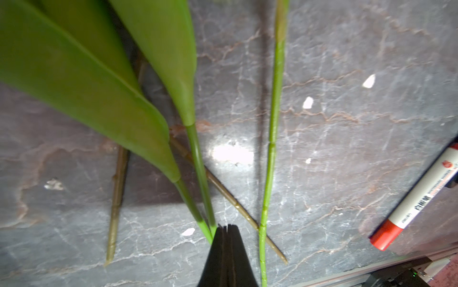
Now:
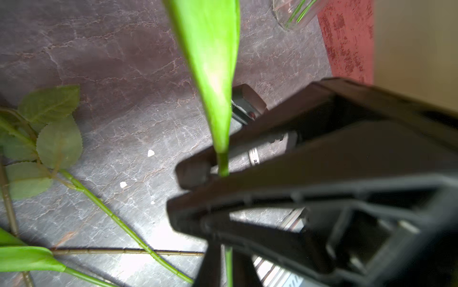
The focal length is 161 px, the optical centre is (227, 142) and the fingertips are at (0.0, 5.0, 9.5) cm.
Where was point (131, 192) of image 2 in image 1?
[304, 125]
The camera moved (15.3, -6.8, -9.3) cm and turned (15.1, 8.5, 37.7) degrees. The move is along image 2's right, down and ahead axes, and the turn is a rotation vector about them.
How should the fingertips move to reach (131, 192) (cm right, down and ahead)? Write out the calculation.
In image 1: (304, 125)
Lens distortion: small
Corrected for the turn = (304, 125) rotated by (-15.1, -8.5, -37.7) degrees = (265, 131)
Parallax in x = 265 - 131 = 134 px
Pixels from centre = 265 - 227 = 38 px
Depth = (focal length * move right - pixels from centre * move ahead) / parallax = (161 * 15.3 - 38 * (-9.3)) / 134 = (2463.3 - (-353.4)) / 134 = 2816.7 / 134 = 21.0 cm
Right of the camera ≈ -12.5 cm
Down from the camera ≈ 6.1 cm
From the fingertips = (right, down, depth) - fingertips = (-12.5, 6.1, 21.0) - (0.0, 5.0, 9.5) = (-12.5, 1.1, 11.5) cm
Would closing now pinch that exact spot? no
